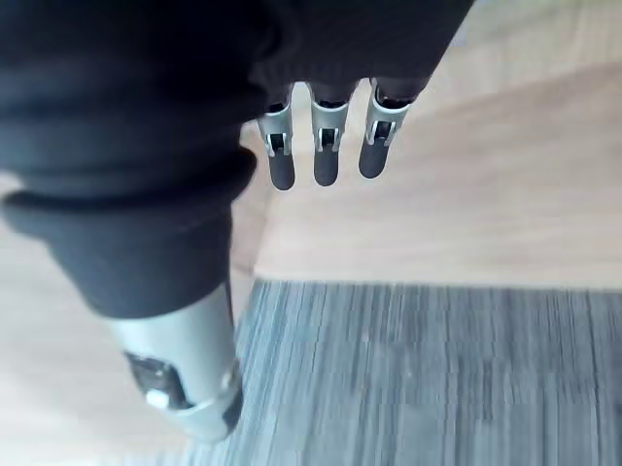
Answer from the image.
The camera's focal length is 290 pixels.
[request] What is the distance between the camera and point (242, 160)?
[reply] 6.2 centimeters
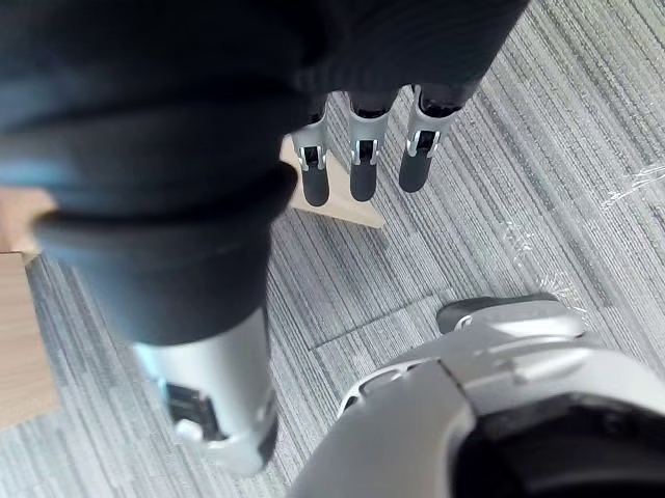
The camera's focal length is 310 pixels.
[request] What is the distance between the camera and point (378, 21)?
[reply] 5.8 centimeters
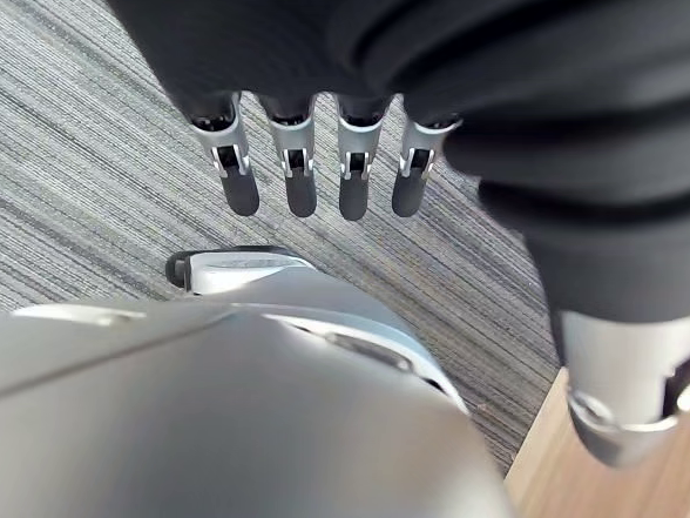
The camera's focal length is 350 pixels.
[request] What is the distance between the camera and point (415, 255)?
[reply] 62.9 centimeters
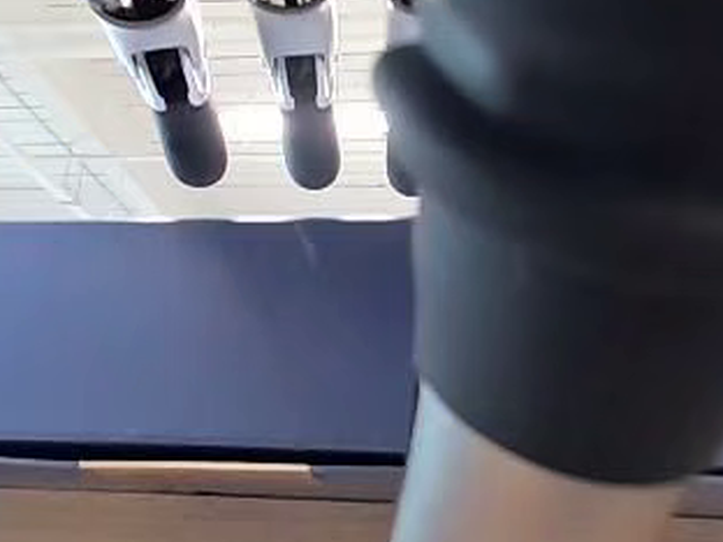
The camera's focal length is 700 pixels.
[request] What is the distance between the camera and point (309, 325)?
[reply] 13.5 centimeters
